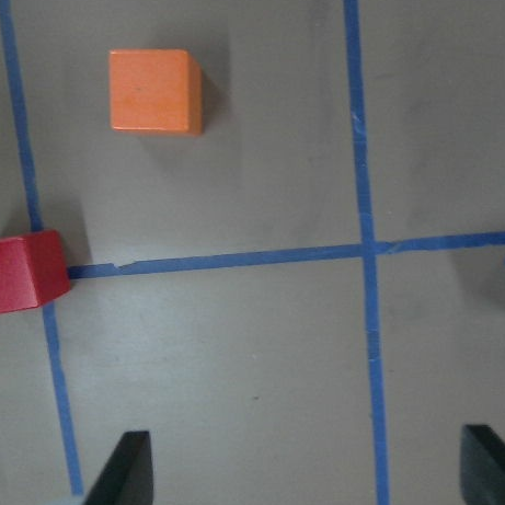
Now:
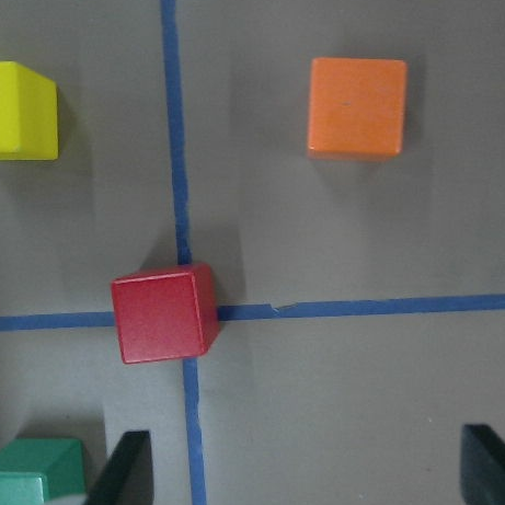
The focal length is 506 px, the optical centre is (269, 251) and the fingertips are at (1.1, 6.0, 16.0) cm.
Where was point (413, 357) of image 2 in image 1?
[237, 304]
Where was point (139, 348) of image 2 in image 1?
out of view
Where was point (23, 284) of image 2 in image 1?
out of view
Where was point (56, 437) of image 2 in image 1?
out of view
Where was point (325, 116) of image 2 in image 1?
[122, 101]
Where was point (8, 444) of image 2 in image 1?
out of view
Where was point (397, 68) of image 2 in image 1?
[180, 57]
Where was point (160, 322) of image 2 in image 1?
[0, 281]
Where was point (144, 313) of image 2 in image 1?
out of view
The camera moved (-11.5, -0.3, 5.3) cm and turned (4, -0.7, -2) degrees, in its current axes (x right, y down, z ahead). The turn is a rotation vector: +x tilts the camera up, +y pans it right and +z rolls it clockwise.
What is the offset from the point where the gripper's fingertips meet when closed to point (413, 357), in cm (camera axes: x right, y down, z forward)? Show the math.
Same point in image 1: (237, 304)
Lens distortion: small
Without the rotation = (237, 304) rotated by (-4, 0.7, 2) degrees = (240, 339)
Shift in x = 240 - 413 = -173 px
Pixels from centre = 240 - 269 = -29 px
Depth = (focal length · move right - pixels from centre · move ahead) / shift = (506 · (-11.5) - (-29) · 5.3) / (-173) = (-5819 - (-153.7)) / (-173) = -5665.3 / (-173) = 32.7 cm
Right of the camera = (x - centre x) · depth / focal length = (413 - 269) · 32.7 / 506 = 9.3 cm
Down from the camera = (y - centre y) · depth / focal length = (357 - 251) · 32.7 / 506 = 6.9 cm
From the fingertips = (right, down, depth) - fingertips = (9.3, 6.9, 32.7) - (1.1, 6.0, 16.0) = (8.2, 0.9, 16.7) cm
Between the fingers? no
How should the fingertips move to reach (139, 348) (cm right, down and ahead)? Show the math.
Same point in image 1: out of view, so can't triangulate
Depth by eye ≈ 28.6 cm
Right of the camera = (x - centre x) · depth / focal length = (139 - 269) · 28.6 / 506 = -7.3 cm
Down from the camera = (y - centre y) · depth / focal length = (348 - 251) · 28.6 / 506 = 5.5 cm
From the fingertips = (right, down, depth) - fingertips = (-7.3, 5.5, 28.6) - (1.1, 6.0, 16.0) = (-8.4, -0.5, 12.6) cm
Between the fingers? no
